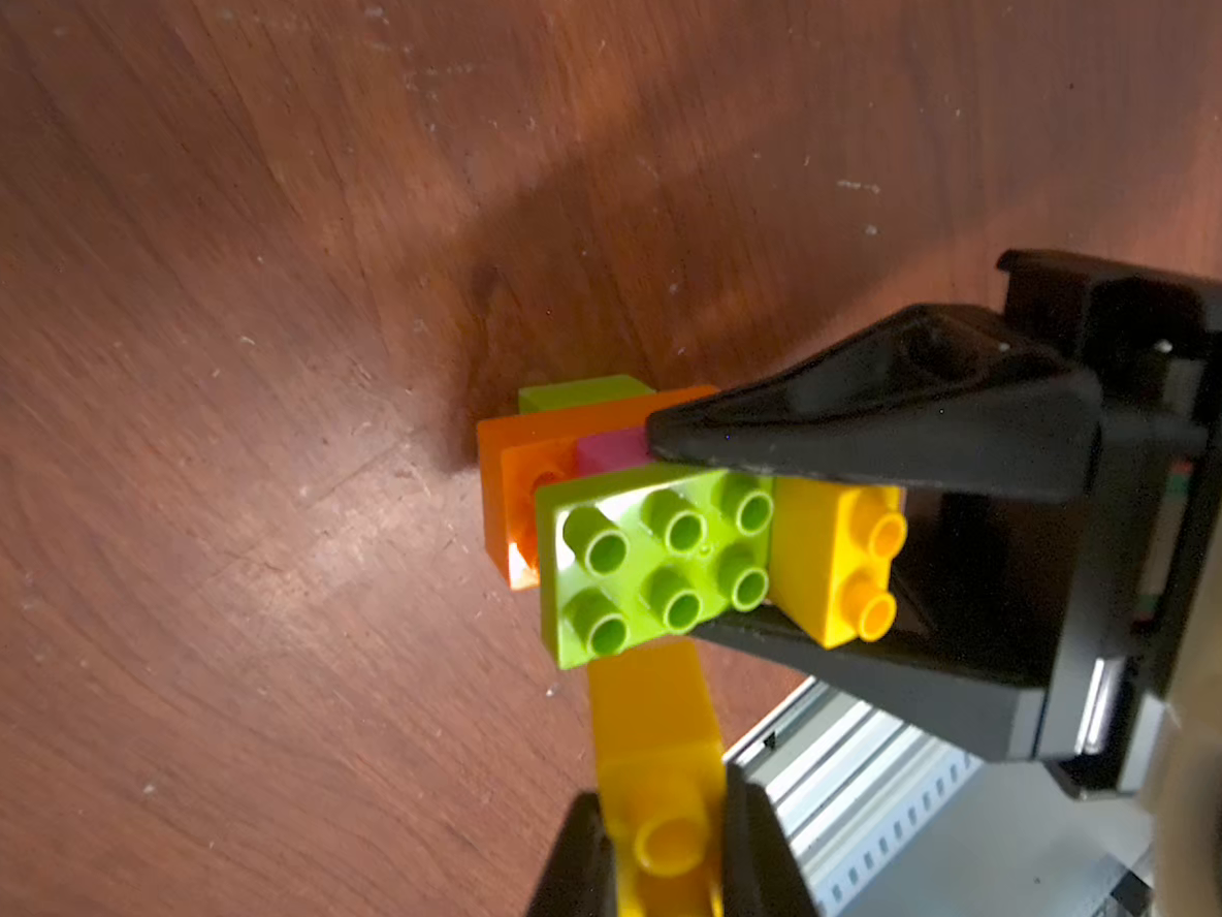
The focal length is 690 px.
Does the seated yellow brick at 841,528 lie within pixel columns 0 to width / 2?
no
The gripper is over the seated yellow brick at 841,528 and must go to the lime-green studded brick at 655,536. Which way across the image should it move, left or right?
left
